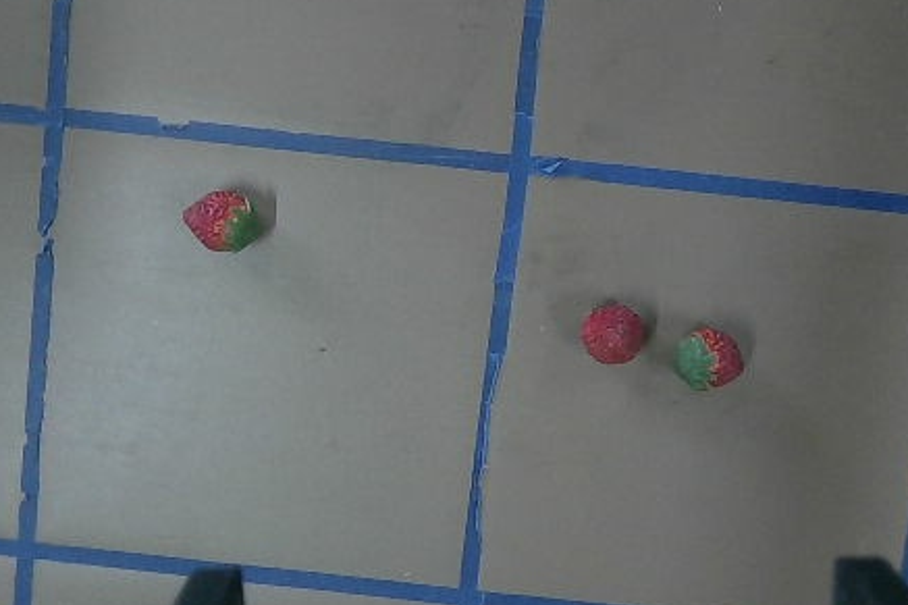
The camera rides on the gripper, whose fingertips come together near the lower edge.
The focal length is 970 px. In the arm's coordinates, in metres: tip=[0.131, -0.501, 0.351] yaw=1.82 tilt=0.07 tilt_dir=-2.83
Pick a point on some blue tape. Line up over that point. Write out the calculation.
Blue tape: pixel (146, 125)
Going straight down, the gripper lands at: (494, 323)
Error right in the image ≈ -0.177 m
Error up in the image ≈ 0.108 m
Image right, in the arm's axes = (cos(yaw), sin(yaw)) = (cos(1.82), sin(1.82)) = (-0.247, 0.969)
Image up, in the arm's axes = (-sin(yaw), cos(yaw)) = (-0.969, -0.247)
Move = error right × image right + error up × image up = -0.177 × (-0.247, 0.969) + 0.108 × (-0.969, -0.247) = (-0.061, -0.198) m
Goal = tip + move = (0.131, -0.501) + (-0.061, -0.198) = (0.070, -0.699) m
Length of the move = √((-0.061)² + (-0.198)²) = 0.207 m
Already lined up (within 0.02 m)? 0.207 ≥ 0.02, so no
